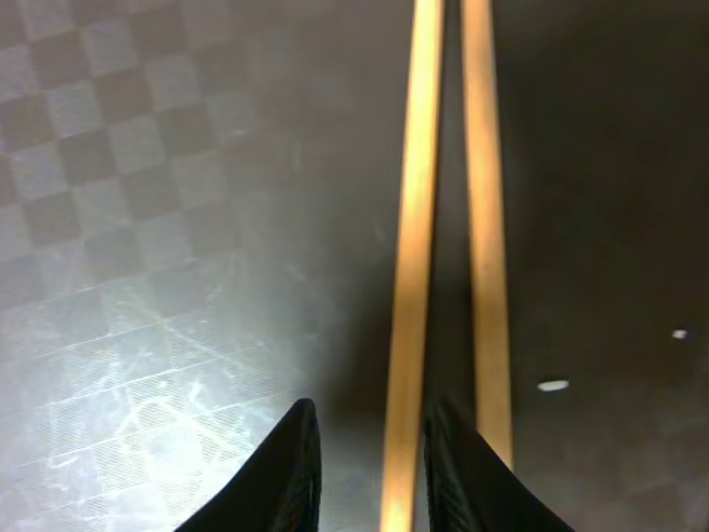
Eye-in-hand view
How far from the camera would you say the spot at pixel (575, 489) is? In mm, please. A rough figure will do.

118mm

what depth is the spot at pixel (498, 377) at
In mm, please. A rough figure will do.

115mm

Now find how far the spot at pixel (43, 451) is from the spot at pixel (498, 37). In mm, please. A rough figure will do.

153mm

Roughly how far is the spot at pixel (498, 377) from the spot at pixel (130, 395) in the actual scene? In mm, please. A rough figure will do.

90mm

